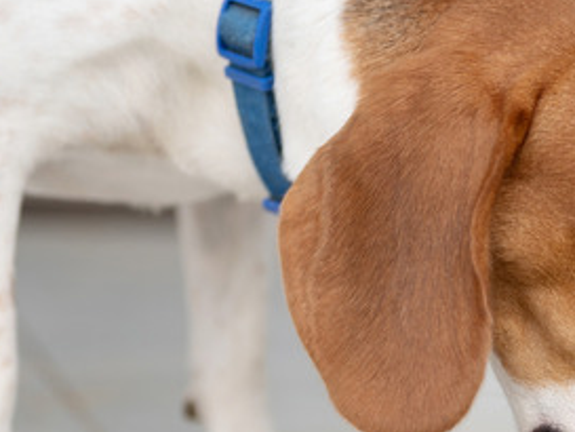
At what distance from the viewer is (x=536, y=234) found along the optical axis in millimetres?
2094

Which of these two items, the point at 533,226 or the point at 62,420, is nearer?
the point at 533,226

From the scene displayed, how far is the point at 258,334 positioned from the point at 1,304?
1.73ft

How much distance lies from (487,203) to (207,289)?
0.98 meters

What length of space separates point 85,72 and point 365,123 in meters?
0.54

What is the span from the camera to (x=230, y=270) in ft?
9.66

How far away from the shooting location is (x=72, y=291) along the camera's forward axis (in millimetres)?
5338

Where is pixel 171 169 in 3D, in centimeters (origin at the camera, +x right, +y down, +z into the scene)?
(-15, -6, 259)

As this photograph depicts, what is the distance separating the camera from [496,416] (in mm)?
3854

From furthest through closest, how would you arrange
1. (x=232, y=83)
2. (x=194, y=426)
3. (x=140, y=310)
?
(x=140, y=310) > (x=194, y=426) > (x=232, y=83)

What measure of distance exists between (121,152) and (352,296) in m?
0.63

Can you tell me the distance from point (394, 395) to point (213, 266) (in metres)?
0.95

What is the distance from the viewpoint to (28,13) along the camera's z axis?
2.46m

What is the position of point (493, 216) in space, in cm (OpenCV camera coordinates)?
(22, 0, 211)

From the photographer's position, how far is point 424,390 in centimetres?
203

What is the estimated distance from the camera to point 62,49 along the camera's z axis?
2.44 meters

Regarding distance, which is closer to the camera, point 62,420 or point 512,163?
point 512,163

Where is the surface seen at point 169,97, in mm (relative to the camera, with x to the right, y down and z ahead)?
(-149, -149, 2488)

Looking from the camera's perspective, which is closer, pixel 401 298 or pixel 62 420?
pixel 401 298

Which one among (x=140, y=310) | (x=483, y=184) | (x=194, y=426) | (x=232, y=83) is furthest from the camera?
(x=140, y=310)

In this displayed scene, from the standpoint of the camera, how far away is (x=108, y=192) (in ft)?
9.07

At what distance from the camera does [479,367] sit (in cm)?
202

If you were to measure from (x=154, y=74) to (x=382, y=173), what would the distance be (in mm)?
543
